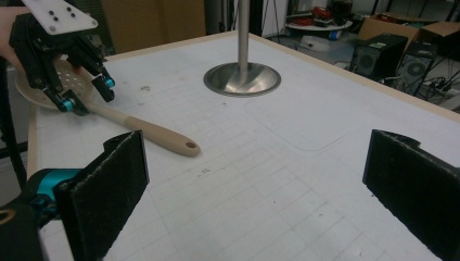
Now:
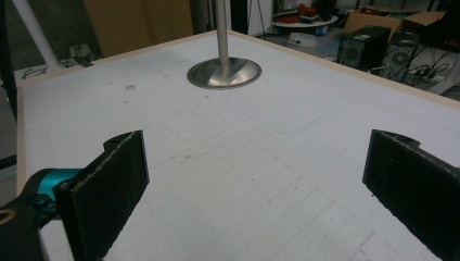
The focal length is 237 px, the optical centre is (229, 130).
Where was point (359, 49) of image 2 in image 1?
[374, 57]
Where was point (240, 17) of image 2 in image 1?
[254, 17]
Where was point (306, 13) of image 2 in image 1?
[320, 16]
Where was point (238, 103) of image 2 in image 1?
[257, 114]
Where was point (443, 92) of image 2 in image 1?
[455, 108]
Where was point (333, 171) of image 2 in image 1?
[360, 198]
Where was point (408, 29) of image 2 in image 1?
[425, 39]
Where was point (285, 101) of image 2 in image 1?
[307, 115]
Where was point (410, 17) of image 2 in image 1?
[428, 27]
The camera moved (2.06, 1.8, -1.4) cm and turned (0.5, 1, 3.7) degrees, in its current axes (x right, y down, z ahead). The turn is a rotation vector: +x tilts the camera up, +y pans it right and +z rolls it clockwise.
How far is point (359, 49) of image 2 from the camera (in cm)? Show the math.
In image 1: (374, 57)
Lens distortion: small
With the camera's turn undone = (374, 57) rotated by (-0.5, -1, -3.7) degrees = (363, 51)
Shift in x = 363 − 359 = 4 px, too small to triangulate
Depth by eye ≈ 152.7 cm
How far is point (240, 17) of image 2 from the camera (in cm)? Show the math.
In image 1: (254, 17)
Lens distortion: small
With the camera's turn undone = (254, 17) rotated by (-0.5, -1, -3.7) degrees = (243, 18)
Shift in x = 243 − 240 = 3 px, too small to triangulate
Depth by eye ≈ 149.8 cm
